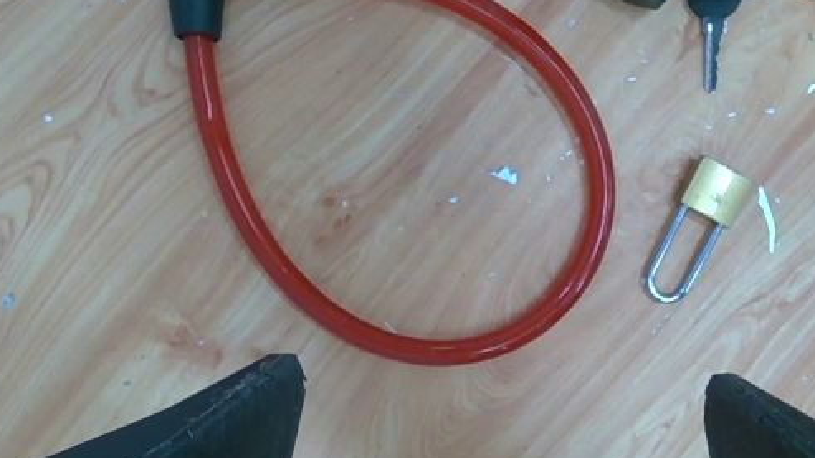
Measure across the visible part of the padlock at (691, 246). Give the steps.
True size ≈ 7.3 cm
Opposite edges: (663, 304), (730, 169)
Apparent size = √((730 − 663)² + (304 − 169)²) = 151 px
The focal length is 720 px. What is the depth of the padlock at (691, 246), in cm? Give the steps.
Depth = focal length × true size ÷ apparent size = 720 × 7.3 ÷ 151 = 34.8 cm
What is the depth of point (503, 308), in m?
0.35
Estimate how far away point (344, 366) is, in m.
0.34
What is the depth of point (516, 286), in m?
0.35
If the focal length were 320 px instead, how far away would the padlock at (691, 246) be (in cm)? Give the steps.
Depth = focal length × true size ÷ apparent size = 320 × 7.3 ÷ 151 = 15.5 cm
